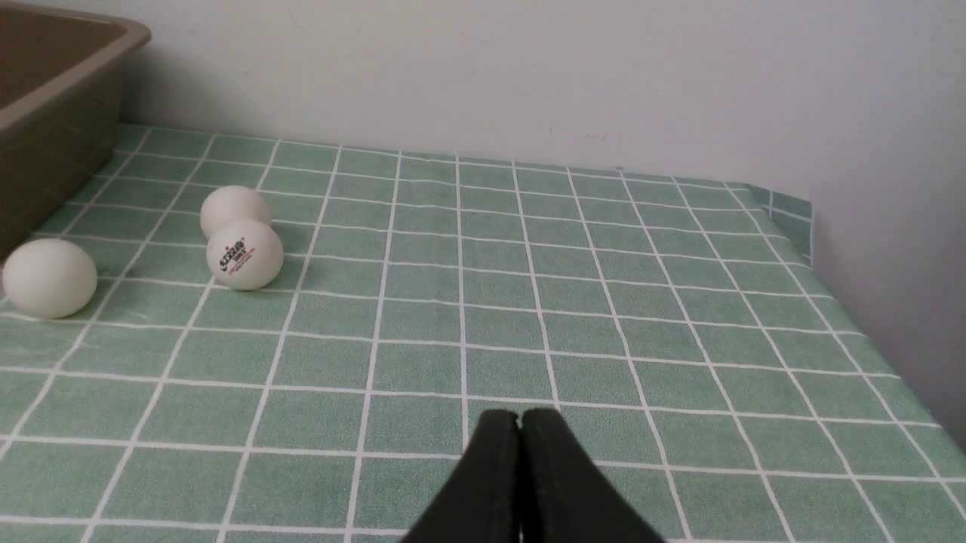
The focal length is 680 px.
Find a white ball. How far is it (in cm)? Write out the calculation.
Pixel: (48, 268)
Edges: (49, 238), (49, 318)
Apparent size = 318 - 238 = 80 px
Physical size ≈ 3.9 cm
Depth = focal length × physical size / apparent size = 680 × 3.9 / 80 = 33.1 cm
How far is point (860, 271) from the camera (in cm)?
66.4
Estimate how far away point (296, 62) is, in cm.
52.2
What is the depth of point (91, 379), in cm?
31.5
